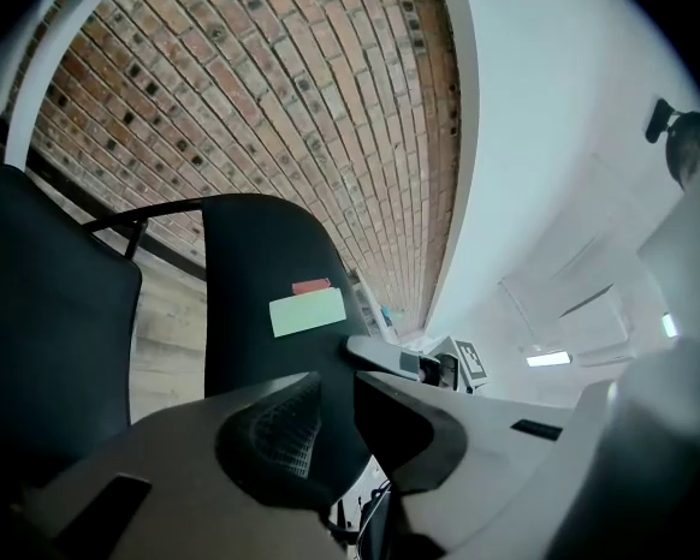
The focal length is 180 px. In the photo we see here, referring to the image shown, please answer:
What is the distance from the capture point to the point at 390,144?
1.987 feet

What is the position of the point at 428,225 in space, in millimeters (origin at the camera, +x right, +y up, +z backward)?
(497, 344, -1085)

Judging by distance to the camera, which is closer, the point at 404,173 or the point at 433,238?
the point at 404,173

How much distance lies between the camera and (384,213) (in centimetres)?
89.5

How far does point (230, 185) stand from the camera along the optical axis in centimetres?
52.4

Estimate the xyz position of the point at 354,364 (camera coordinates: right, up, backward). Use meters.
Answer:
(0.005, -0.081, -0.165)

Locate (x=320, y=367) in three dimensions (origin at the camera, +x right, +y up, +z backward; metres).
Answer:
(-0.027, -0.081, -0.158)

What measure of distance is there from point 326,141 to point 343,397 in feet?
2.284

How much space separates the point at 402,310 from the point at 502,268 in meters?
1.434

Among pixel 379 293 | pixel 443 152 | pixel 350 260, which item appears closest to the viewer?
pixel 443 152

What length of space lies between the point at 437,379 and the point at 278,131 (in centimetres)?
70.5

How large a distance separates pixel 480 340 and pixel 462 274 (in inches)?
110.67

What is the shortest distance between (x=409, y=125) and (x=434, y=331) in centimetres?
399.3

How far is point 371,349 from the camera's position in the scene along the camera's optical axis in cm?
16.1

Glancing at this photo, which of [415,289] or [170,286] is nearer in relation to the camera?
[170,286]

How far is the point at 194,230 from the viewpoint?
0.586 m

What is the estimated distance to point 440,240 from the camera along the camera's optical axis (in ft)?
4.178

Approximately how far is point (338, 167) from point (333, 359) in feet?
2.231

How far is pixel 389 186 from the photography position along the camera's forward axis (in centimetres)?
76.8

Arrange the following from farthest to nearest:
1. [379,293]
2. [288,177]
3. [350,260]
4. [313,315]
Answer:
[379,293], [350,260], [288,177], [313,315]

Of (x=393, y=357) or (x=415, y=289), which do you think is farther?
(x=415, y=289)

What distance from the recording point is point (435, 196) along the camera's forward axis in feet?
2.948

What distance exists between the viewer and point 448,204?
0.982 meters
